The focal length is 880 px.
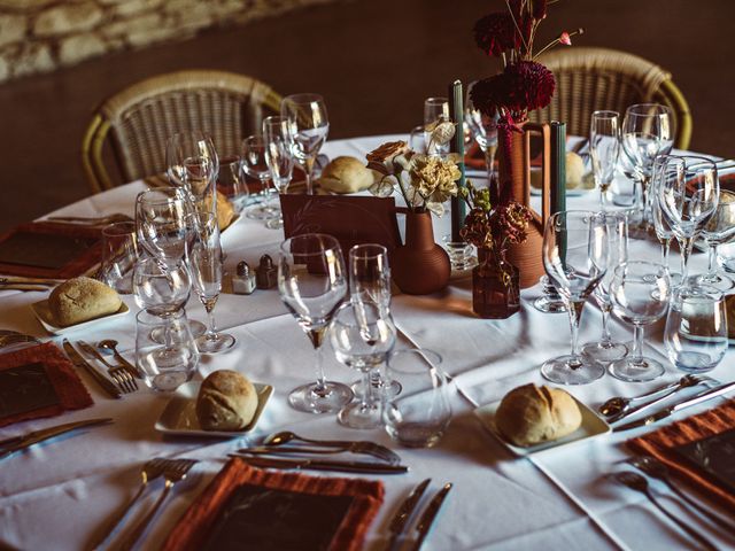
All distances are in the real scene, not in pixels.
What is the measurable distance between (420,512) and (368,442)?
15cm

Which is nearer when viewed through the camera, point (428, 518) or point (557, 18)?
point (428, 518)

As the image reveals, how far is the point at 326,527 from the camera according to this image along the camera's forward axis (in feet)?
3.49

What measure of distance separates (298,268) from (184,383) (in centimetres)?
26

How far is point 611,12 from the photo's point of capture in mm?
7527

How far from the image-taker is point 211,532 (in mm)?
1075

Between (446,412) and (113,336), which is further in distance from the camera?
(113,336)

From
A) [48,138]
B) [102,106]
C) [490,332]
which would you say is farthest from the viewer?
[48,138]

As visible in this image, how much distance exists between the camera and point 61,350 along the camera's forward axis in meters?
1.55

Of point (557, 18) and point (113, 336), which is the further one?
point (557, 18)

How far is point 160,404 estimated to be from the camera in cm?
136

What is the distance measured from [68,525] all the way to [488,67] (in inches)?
217

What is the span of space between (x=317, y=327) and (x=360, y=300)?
0.30ft

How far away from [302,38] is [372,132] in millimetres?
2661

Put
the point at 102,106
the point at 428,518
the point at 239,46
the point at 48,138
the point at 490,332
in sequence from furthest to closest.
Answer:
the point at 239,46, the point at 48,138, the point at 102,106, the point at 490,332, the point at 428,518

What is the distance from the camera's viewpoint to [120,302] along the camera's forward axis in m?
1.66

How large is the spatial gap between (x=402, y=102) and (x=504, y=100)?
4.33 metres

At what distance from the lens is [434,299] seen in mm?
1652

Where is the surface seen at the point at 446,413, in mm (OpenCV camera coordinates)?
(109, 191, 1220)

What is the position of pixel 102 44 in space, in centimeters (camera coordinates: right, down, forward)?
(-217, -189, 723)

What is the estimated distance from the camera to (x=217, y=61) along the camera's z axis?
6852 millimetres

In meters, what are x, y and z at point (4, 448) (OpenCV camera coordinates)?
(-0.52, 0.25, 1.26)

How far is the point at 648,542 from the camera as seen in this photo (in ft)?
3.33
